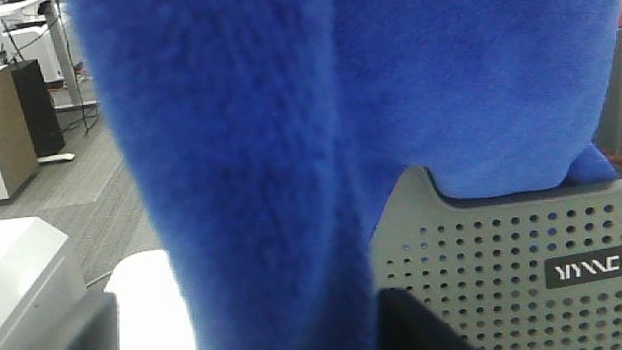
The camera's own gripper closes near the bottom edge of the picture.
required lateral move for the grey perforated basket located at <526, 272> - right
jaw tips to the grey perforated basket located at <526, 272> forward along the gripper's pointing direction - 200 mm
